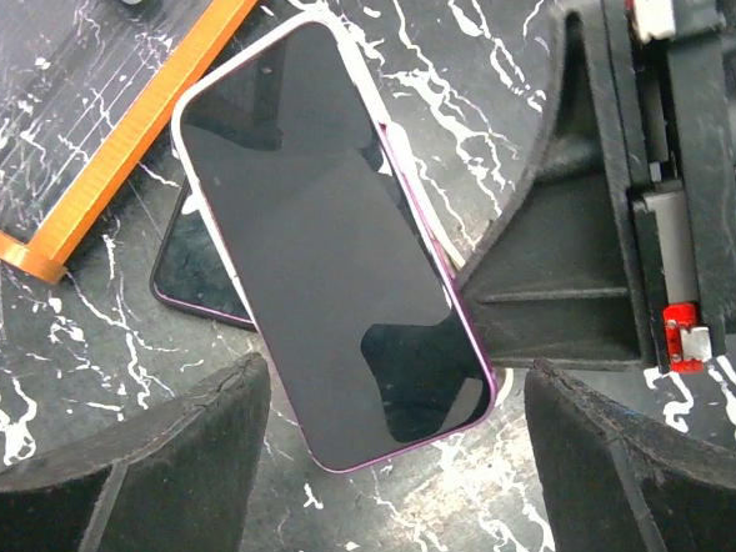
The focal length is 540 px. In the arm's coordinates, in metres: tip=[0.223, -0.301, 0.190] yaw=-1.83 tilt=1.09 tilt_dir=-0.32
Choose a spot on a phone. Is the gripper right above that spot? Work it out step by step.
Phone: at (290, 144)
Going straight down, the gripper lands at: (385, 377)
Error right in the picture ~ -0.034 m
Error up in the picture ~ 0.079 m
Picture right, in the arm's axes = (cos(yaw), sin(yaw)) = (cos(-1.83), sin(-1.83)) = (-0.256, -0.967)
Picture up, in the arm's axes = (-sin(yaw), cos(yaw)) = (0.967, -0.256)
Move = error right * picture right + error up * picture up = -0.034 * (-0.256, -0.967) + 0.079 * (0.967, -0.256) = (0.085, 0.013) m
New position = tip + move = (0.223, -0.301) + (0.085, 0.013) = (0.308, -0.288) m
Distance to move = sqrt(0.085**2 + 0.013**2) = 0.086 m
Lined up (within 0.02 m)? 0.086 >= 0.02, so no
